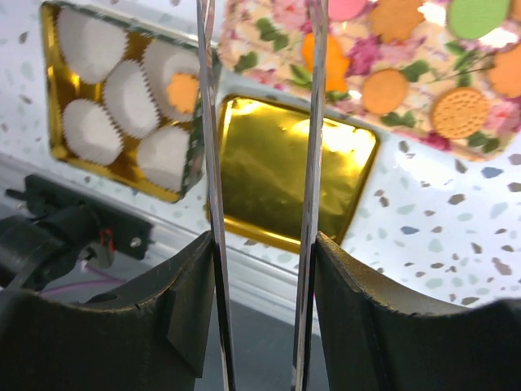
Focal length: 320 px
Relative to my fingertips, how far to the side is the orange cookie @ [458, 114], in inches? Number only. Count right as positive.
7.1

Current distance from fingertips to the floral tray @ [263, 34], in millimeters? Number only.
244

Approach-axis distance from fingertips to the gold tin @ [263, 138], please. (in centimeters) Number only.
20.4

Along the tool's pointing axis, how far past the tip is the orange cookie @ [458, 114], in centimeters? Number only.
17.0

